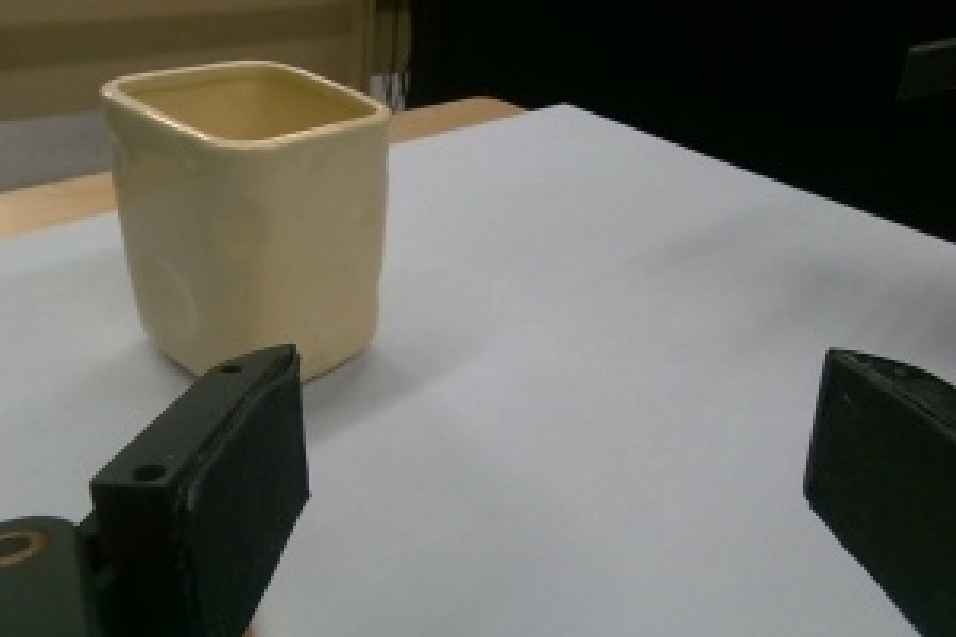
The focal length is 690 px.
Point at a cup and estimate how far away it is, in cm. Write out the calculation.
Location: (231, 269)
Edges: (119, 219), (383, 219)
Size in the image = 383 - 119 = 264 px
Real size ~ 9.9 cm
Distance = focal length * real size / size in the image = 690 * 9.9 / 264 = 25.9 cm
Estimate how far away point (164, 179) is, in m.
0.235
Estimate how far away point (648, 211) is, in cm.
50.9
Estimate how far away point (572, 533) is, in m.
0.259
